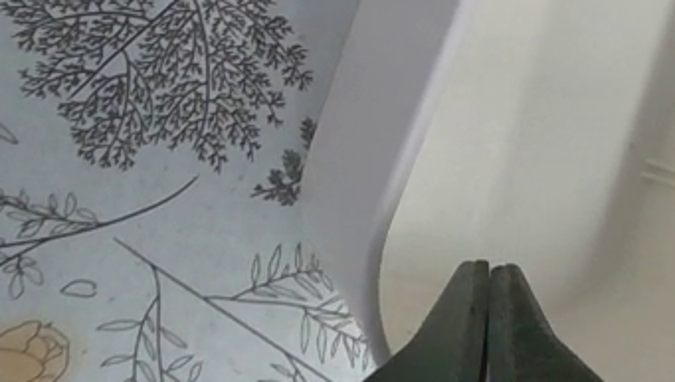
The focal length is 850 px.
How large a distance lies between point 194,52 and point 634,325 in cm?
12.5

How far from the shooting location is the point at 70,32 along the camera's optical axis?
195mm

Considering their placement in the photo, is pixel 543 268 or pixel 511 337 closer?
pixel 511 337

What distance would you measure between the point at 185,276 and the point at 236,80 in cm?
4.7

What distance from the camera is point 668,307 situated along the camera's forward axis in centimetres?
20.3

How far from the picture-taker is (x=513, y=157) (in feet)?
0.694

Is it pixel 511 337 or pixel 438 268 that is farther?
pixel 438 268

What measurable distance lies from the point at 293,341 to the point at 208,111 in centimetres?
6.0

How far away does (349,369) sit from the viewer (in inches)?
8.68

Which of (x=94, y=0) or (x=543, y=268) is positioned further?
(x=543, y=268)

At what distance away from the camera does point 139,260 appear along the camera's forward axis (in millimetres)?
206

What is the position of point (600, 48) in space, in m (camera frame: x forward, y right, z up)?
(0.210, 0.068, 0.037)

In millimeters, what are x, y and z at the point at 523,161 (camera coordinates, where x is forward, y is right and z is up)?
(212, 47, 7)

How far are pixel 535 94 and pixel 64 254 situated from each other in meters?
0.115

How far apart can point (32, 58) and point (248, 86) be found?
4.5cm

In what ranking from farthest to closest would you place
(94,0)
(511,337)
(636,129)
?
(636,129)
(94,0)
(511,337)

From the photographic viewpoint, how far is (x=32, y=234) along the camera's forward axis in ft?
0.658

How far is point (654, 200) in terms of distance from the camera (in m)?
0.216

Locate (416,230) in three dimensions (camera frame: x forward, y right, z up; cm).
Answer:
(21.1, 2.0, -1.0)

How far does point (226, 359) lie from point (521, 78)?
9.9 cm

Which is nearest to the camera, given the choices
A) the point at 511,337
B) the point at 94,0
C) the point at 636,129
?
the point at 511,337

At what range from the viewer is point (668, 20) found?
21.3 cm

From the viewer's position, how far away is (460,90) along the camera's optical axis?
20.6 cm
